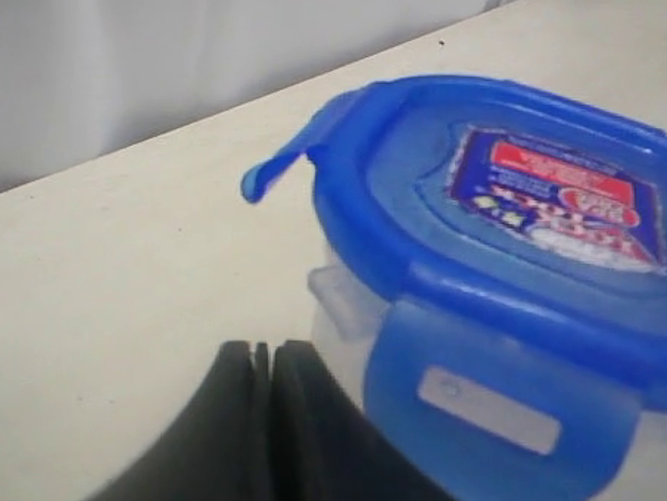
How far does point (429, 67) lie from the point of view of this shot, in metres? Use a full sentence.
From the viewpoint of this photo, point (429, 67) is 0.648m away.
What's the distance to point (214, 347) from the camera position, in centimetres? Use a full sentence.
The depth of point (214, 347) is 33.4cm.
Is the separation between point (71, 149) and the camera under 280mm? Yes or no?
No.
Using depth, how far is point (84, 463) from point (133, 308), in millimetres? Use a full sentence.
The 3D distance between point (84, 463) and point (133, 308) comes to 89mm.
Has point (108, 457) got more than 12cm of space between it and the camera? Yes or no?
Yes.
